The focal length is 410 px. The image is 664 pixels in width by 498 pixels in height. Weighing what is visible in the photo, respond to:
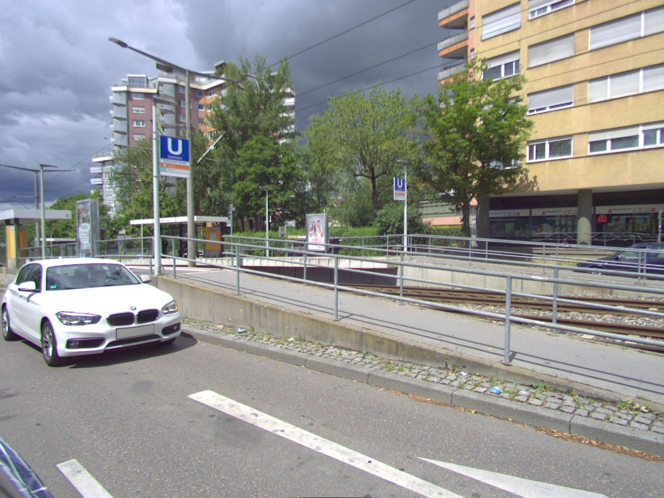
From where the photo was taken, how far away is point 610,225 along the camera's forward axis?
2539 centimetres

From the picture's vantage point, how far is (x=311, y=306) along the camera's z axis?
6672 mm

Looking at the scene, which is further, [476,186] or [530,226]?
[530,226]

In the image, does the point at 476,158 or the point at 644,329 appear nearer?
the point at 644,329

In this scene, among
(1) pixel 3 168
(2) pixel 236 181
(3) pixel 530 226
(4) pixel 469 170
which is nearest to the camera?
(4) pixel 469 170

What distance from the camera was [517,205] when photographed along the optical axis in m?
28.6

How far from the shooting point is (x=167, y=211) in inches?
2093

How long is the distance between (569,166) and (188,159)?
70.9 feet

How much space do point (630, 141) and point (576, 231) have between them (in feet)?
22.2

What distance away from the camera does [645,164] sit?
20865 millimetres

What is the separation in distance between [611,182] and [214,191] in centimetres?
4162

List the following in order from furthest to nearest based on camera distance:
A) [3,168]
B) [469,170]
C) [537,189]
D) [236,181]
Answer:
[236,181], [3,168], [537,189], [469,170]

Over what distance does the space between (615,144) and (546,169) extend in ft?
11.3

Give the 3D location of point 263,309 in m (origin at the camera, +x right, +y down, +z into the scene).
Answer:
(-1.12, 0.96, 6.73)

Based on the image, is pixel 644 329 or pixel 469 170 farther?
pixel 469 170

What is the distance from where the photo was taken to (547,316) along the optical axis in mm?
8017

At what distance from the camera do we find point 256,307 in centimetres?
682

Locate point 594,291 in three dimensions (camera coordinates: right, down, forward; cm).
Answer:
(749, 118, 1180)

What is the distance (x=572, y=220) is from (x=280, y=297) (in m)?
25.7

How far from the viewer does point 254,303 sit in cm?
683

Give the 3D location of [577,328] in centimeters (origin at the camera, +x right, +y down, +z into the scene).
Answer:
(458, 143, 772)

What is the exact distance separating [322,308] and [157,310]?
2.55 metres

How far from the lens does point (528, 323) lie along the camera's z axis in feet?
27.1
